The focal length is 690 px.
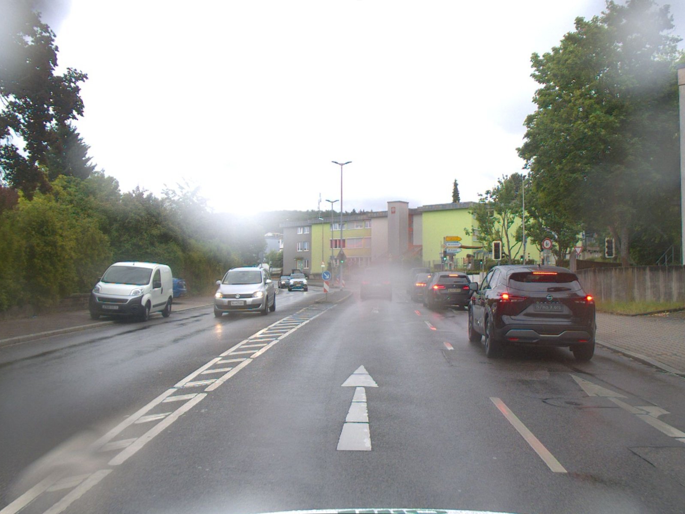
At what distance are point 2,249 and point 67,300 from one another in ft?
17.7

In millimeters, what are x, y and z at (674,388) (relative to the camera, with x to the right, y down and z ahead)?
(4465, 1685, 9214)

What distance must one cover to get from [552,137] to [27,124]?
22.2 metres

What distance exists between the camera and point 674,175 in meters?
34.7

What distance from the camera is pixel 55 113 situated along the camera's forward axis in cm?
1814

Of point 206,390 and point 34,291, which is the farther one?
point 34,291

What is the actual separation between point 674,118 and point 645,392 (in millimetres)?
30002

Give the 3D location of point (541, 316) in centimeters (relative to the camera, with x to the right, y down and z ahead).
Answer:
(327, 93, 1129)

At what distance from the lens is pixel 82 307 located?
80.0ft

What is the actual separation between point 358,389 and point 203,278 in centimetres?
3478

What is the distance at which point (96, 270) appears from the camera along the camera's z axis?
86.8 feet

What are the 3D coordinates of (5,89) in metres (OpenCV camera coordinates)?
(-9.03, -4.28, 18.69)

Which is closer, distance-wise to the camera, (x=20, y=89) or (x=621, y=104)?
(x=20, y=89)

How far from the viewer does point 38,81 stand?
18.8 m

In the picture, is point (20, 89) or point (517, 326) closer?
point (517, 326)

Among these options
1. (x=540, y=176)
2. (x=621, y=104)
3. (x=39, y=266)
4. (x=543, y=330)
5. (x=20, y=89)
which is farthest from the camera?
(x=540, y=176)

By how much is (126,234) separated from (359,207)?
1157 cm

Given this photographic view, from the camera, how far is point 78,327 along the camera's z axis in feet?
59.7

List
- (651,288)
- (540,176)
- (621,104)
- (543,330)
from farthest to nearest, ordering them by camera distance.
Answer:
(540,176)
(621,104)
(651,288)
(543,330)

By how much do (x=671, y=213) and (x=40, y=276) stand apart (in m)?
32.6

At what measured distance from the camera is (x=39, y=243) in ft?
68.4

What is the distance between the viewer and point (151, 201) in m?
36.4

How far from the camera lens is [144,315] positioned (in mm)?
20923
